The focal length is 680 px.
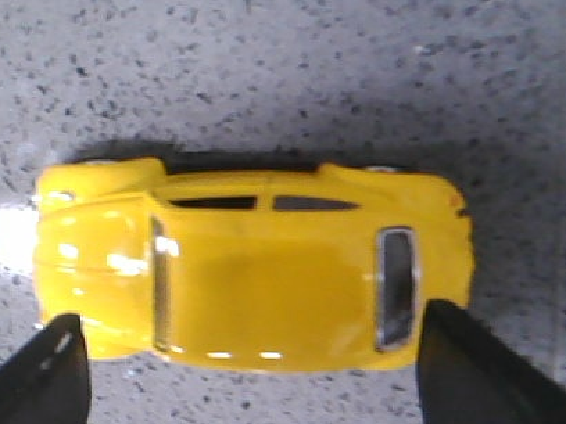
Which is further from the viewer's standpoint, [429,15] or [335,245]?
[429,15]

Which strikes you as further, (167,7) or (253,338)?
(167,7)

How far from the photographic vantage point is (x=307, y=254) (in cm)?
14.2

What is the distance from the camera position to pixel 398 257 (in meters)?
0.15

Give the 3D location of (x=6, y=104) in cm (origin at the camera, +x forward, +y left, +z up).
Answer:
(17.4, 7.2, 2.8)

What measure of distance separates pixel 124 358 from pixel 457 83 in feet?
0.37

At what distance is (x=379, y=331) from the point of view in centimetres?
14.8

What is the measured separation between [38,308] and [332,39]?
0.10m

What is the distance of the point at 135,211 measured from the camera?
15.0 cm

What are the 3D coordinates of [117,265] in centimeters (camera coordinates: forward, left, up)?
(15.1, 3.7, -1.2)

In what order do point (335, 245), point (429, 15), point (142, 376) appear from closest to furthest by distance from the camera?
point (335, 245) < point (429, 15) < point (142, 376)

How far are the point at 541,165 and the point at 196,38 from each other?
91 mm

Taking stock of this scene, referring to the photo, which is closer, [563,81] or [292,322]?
[292,322]

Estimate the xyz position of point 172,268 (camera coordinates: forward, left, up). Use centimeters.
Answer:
(14.6, 2.4, -1.2)

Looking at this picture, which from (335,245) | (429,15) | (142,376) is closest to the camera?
(335,245)

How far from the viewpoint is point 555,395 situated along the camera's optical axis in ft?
0.28

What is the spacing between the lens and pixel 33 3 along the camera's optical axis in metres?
0.17

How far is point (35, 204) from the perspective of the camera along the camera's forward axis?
7.02 inches

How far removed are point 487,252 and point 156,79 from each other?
94 mm

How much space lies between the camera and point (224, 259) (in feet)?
0.47

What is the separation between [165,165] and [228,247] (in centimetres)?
4.2

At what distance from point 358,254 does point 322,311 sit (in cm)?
1.4

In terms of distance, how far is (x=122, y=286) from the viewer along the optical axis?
0.15 metres
